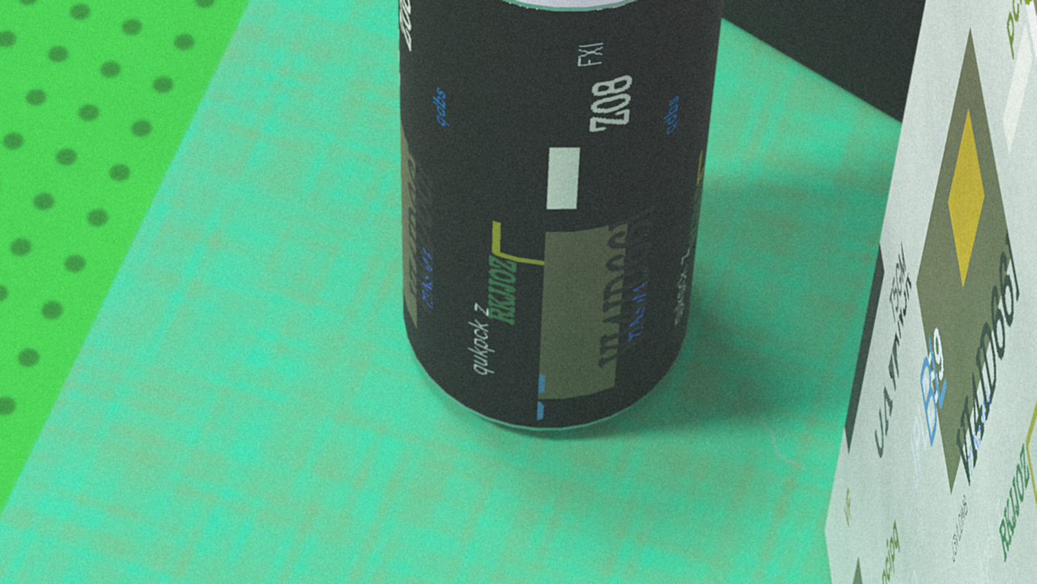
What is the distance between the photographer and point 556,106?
1.802ft

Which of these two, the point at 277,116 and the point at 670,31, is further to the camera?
the point at 277,116

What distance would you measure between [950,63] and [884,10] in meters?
0.17

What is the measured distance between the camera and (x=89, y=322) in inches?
55.90

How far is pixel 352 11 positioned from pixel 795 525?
0.14 m

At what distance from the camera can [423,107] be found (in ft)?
1.87

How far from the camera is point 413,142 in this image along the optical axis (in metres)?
0.58

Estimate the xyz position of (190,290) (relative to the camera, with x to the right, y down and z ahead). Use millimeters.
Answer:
(-62, 0, 654)

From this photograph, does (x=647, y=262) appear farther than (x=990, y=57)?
Yes

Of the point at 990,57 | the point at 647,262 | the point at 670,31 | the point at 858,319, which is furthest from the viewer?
the point at 858,319

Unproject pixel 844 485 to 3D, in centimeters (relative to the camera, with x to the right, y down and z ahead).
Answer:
(5.6, 3.3, 60.1)

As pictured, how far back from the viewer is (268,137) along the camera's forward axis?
67.3 cm

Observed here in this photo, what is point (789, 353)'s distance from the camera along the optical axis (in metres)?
0.65

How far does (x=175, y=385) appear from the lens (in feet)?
2.11

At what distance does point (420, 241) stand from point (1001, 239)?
17.3cm

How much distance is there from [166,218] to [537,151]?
124 millimetres

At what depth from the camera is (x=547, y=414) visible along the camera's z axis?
629 mm

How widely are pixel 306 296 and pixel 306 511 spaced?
0.05m

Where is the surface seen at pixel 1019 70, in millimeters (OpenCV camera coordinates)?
(63, -28, 434)

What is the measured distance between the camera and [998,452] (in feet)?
1.51

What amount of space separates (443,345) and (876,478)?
0.312 ft

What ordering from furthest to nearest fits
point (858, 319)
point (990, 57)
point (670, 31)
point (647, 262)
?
point (858, 319)
point (647, 262)
point (670, 31)
point (990, 57)
